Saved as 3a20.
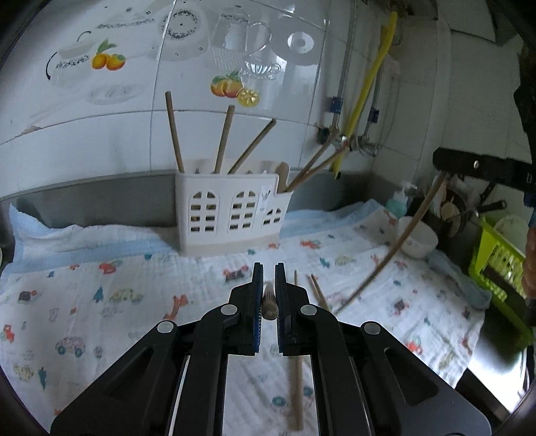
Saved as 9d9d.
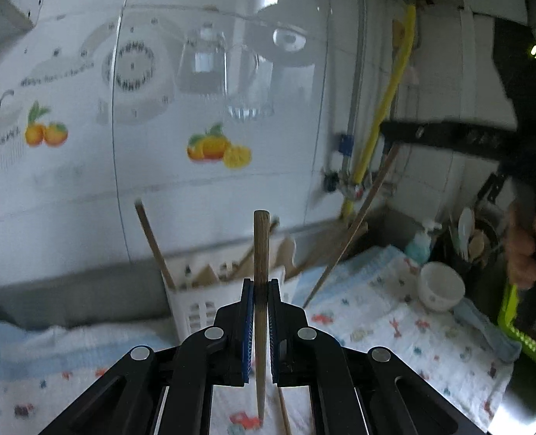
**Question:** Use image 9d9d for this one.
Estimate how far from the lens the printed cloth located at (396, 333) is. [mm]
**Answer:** 367

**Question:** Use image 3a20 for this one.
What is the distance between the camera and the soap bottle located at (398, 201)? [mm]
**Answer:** 506

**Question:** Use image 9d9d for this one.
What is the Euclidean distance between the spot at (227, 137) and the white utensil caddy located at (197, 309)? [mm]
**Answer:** 233

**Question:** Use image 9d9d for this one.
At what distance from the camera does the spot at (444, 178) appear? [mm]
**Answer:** 483

